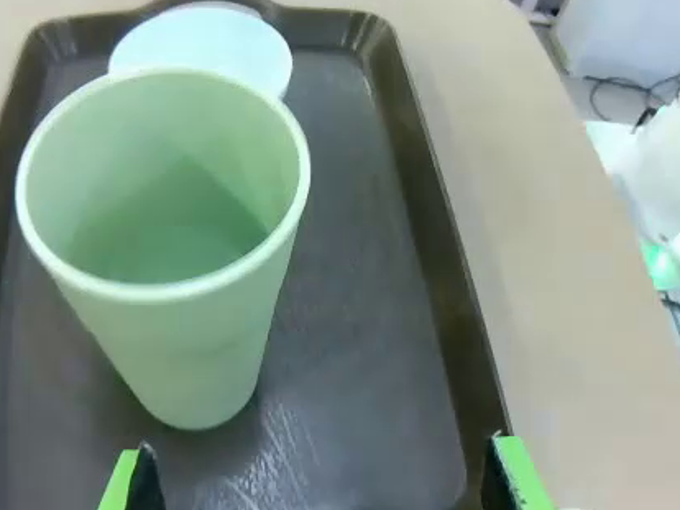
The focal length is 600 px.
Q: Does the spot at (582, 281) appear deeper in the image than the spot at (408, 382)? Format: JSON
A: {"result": true}
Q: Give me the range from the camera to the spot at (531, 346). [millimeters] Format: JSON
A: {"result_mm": 344}
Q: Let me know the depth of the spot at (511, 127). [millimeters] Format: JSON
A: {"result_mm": 449}
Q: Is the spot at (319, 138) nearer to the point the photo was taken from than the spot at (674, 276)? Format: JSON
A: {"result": true}
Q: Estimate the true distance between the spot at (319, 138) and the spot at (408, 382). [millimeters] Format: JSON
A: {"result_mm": 178}
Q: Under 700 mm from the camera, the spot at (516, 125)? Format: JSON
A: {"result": true}
